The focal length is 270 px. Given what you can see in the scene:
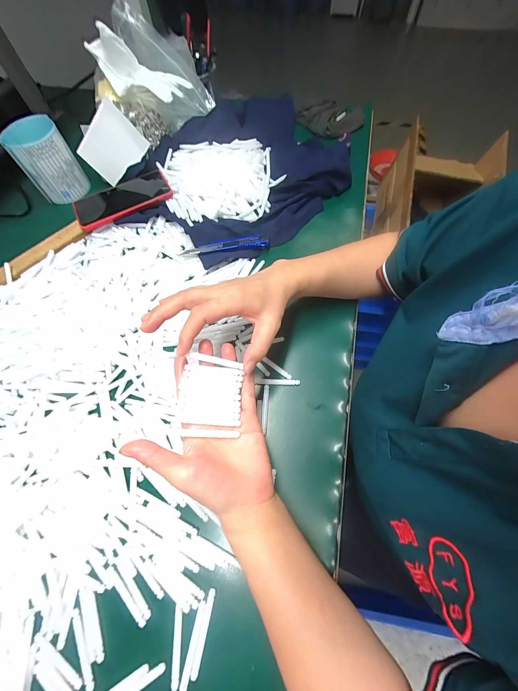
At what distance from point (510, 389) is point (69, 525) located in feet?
1.302

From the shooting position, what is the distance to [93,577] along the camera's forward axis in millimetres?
257

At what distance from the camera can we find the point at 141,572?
258 millimetres

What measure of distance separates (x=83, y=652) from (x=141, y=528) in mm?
97

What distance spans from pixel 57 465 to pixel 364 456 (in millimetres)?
329

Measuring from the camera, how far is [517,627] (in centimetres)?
13.4

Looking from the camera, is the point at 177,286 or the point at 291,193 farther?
the point at 291,193

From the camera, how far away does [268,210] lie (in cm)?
47.6

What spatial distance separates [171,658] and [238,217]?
538 mm

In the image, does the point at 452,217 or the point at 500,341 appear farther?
the point at 452,217

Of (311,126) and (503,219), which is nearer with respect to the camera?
(503,219)

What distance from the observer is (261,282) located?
28.6 centimetres

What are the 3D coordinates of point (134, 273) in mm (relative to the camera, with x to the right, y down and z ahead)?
(-193, -112, 419)

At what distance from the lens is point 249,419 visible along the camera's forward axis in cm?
26.7

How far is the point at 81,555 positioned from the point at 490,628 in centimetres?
32.4

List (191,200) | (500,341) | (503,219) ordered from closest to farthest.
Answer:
(500,341) < (503,219) < (191,200)

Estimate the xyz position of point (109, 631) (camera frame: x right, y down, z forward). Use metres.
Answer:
(-0.133, 0.255, 0.241)

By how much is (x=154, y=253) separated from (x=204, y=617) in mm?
456

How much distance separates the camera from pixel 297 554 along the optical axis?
223 mm

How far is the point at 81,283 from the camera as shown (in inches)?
16.23

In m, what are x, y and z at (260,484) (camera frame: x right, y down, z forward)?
(0.002, 0.120, 0.235)

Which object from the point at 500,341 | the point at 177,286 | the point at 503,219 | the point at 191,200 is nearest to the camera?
the point at 500,341

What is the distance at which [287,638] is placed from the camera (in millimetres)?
198
